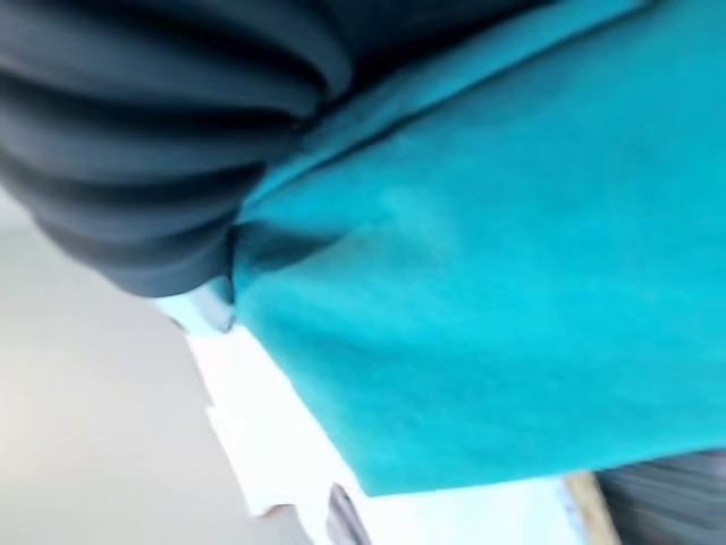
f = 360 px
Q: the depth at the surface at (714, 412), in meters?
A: About 0.092 meters from the camera.
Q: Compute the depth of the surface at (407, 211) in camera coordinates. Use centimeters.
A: 9.3 centimeters or so.
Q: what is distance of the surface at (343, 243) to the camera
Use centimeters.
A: Its depth is about 10.1 centimeters.
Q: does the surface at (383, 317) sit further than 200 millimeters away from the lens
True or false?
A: false
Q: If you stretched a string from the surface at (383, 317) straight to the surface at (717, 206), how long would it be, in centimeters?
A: It comes to 7.8 centimeters.
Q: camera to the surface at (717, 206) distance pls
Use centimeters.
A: Roughly 7.5 centimeters.
